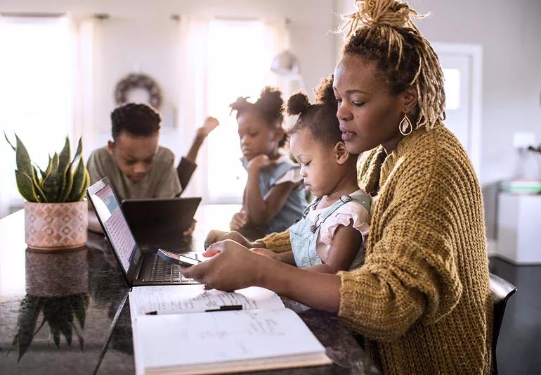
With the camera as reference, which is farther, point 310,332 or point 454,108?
point 454,108

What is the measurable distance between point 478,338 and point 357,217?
344 millimetres

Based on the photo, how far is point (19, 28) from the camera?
570 cm

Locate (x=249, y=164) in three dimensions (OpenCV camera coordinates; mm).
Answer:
(-96, -105, 2463)

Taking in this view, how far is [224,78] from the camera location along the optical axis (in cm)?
598

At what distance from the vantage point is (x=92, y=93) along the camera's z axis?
5.84 m

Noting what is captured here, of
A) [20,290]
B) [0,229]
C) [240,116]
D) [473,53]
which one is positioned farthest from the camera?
[473,53]

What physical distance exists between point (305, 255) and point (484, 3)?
17.6 ft

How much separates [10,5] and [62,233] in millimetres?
5048

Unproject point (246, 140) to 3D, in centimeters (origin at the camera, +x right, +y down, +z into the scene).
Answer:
(-11, -22, 250)

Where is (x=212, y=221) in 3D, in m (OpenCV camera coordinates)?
(-0.26, 0.15, 2.33)

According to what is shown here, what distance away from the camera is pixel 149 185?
2.69 m

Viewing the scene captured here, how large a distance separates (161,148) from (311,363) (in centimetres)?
230

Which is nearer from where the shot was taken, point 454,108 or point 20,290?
point 20,290

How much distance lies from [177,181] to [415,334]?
1.92m

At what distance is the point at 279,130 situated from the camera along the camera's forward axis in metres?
2.53

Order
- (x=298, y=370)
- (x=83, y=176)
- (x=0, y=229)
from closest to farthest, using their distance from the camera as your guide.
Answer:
(x=298, y=370) < (x=83, y=176) < (x=0, y=229)

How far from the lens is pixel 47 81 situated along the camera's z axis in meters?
5.80

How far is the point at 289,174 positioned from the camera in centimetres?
242

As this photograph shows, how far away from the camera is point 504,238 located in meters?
5.46

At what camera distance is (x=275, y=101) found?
2457 millimetres

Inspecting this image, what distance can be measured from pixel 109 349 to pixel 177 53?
545 cm

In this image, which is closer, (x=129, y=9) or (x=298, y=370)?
(x=298, y=370)
